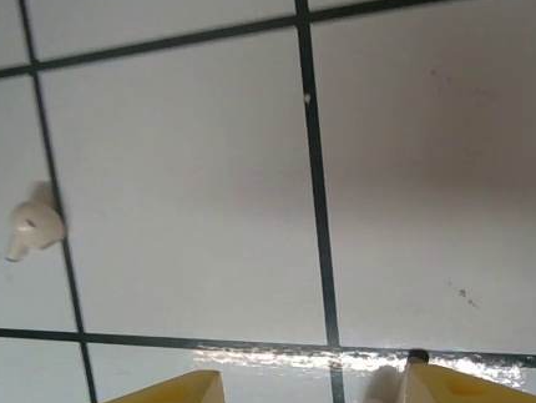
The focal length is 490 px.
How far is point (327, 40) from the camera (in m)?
0.14
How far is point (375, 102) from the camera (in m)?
0.14
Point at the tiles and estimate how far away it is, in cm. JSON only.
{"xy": [178, 145], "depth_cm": 15.9}
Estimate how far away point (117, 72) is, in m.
0.16
